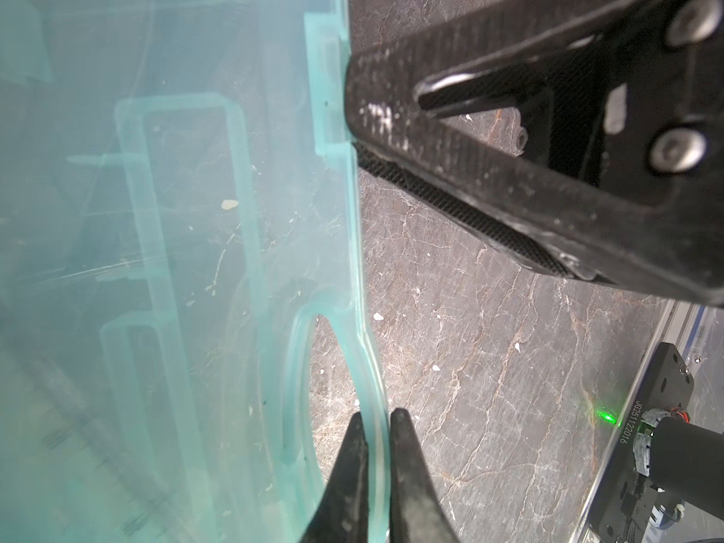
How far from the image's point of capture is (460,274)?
217 millimetres

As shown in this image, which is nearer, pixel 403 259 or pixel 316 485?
pixel 316 485

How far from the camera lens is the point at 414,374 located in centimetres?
20.3

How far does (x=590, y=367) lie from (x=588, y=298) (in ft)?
0.194

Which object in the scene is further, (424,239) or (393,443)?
(424,239)

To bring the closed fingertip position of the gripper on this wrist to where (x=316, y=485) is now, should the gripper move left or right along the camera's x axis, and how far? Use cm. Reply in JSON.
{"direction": "left", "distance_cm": 2.7}

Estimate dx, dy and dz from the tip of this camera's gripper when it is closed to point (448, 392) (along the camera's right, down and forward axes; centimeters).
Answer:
(5.6, 3.2, 11.6)

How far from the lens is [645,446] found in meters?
0.273

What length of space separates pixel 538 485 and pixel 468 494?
74 mm

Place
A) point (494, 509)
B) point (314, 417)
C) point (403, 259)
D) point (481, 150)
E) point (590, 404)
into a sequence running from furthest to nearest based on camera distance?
point (590, 404)
point (494, 509)
point (403, 259)
point (314, 417)
point (481, 150)

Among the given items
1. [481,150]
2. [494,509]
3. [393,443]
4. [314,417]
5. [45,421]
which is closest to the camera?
[481,150]

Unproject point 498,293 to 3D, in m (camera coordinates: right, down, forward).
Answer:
(0.107, 0.015, 0.231)

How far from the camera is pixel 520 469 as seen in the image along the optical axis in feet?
0.782

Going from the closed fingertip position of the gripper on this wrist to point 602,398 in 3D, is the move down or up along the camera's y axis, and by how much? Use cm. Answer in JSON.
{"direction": "down", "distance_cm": 6.5}

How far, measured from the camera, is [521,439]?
23.8 cm

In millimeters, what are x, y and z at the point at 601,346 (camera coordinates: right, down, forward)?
(228, 66, 278)

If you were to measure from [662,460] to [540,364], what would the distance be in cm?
15.0

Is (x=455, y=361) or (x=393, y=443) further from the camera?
(x=455, y=361)

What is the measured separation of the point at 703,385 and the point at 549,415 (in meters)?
0.267

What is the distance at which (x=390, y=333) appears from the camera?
0.643ft

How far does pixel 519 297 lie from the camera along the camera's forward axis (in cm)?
23.9

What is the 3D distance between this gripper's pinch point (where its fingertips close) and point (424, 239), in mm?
134

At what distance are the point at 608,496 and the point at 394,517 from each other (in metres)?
0.328

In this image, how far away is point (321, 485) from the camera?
150 mm

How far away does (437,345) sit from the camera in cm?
20.9

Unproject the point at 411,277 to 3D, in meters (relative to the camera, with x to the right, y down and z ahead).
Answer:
(0.034, 0.003, 0.202)
